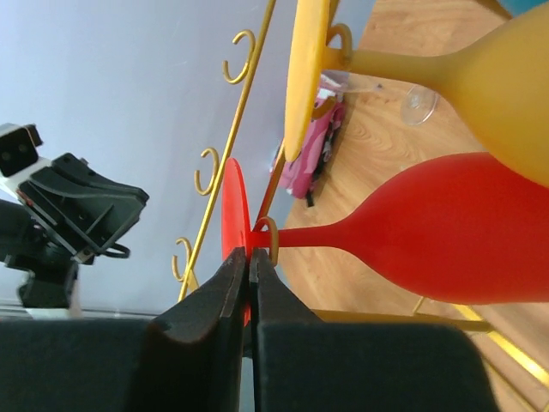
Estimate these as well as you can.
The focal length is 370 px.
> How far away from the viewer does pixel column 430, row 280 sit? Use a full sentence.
Pixel column 430, row 280 appears at a camera distance of 6 inches.
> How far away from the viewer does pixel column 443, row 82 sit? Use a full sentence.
Pixel column 443, row 82 appears at a camera distance of 6 inches.
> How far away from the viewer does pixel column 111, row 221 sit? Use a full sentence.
Pixel column 111, row 221 appears at a camera distance of 14 inches.
